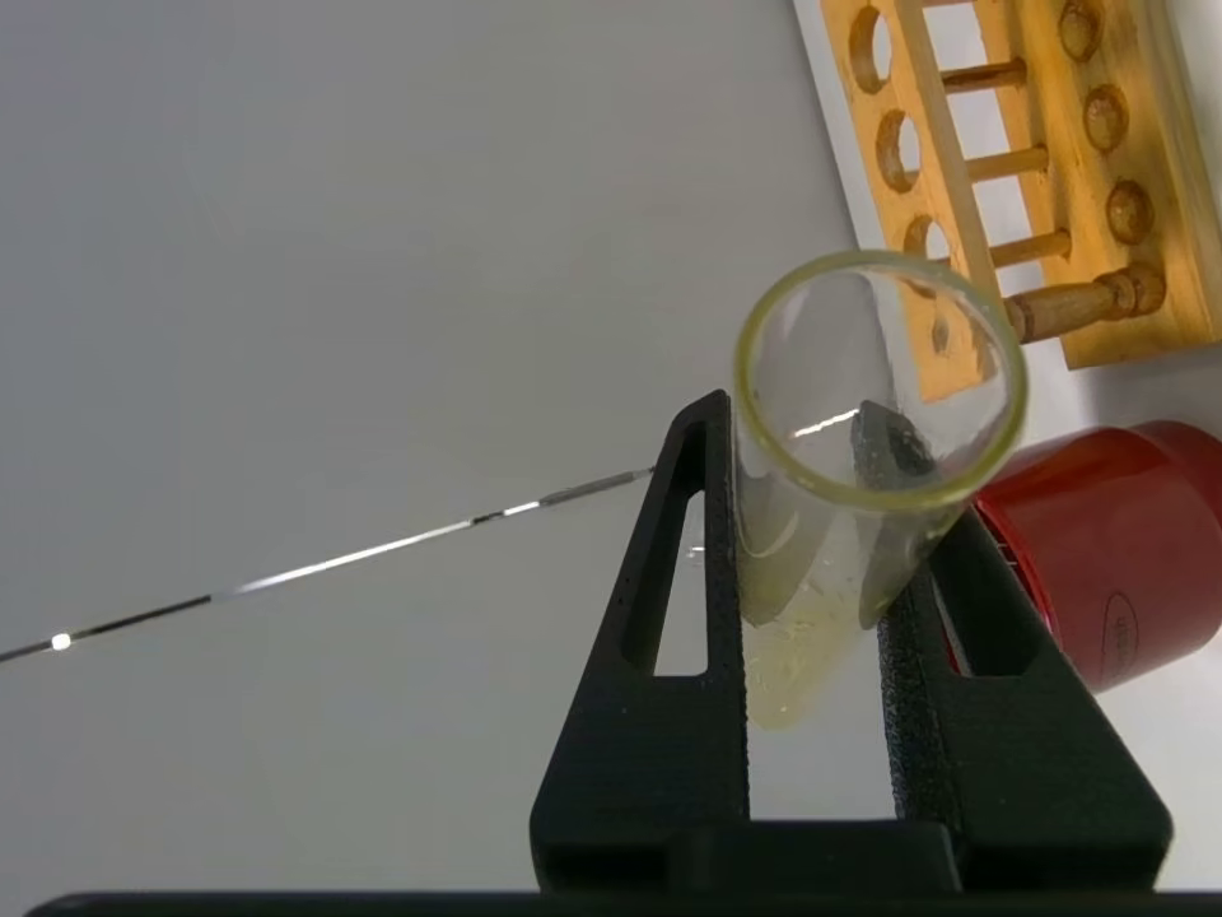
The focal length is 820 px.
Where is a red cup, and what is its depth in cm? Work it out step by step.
Pixel: (1125, 511)
Endpoints: (1079, 433), (1206, 643)
Size in the image = sqrt((1206 - 1079)^2 + (643 - 433)^2) = 245 px
Actual size: about 7.2 cm
Depth = focal length * actual size / size in the image = 820 * 7.2 / 245 = 24.1 cm
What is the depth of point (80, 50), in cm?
36.3
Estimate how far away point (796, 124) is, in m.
0.444
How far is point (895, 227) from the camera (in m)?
0.238
